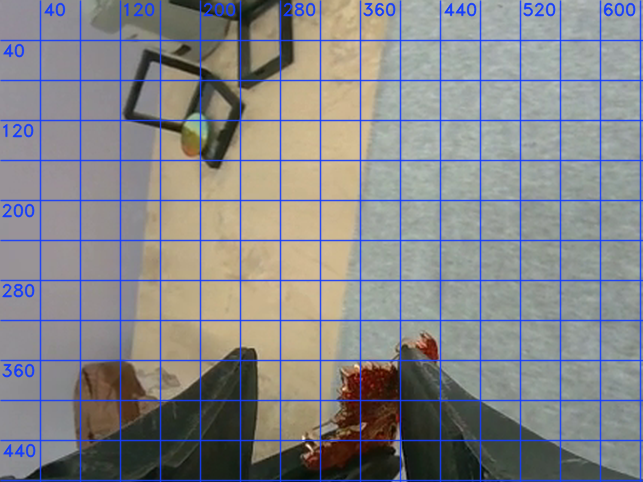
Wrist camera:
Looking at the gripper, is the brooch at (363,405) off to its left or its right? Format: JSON {"result": "right"}
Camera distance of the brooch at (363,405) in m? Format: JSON {"result_m": 0.152}
